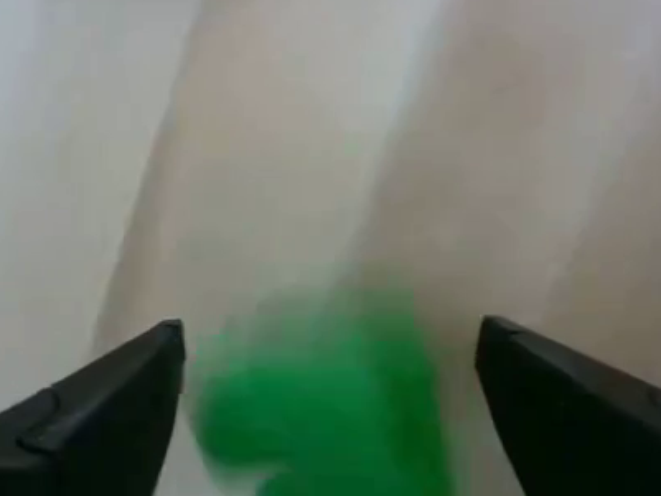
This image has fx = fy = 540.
[request] what's the real distance the spot at (576, 480) to the green brick at (322, 416)
Reply in plain English.
[reply] About 5 cm apart.
[request] distance from camera to the green brick at (322, 416)? Reply in plain English.
[reply] 11 cm or so.
[request] Estimate the camera's range to the spot at (533, 226). Reply in plain English.
[reply] Around 10 cm.
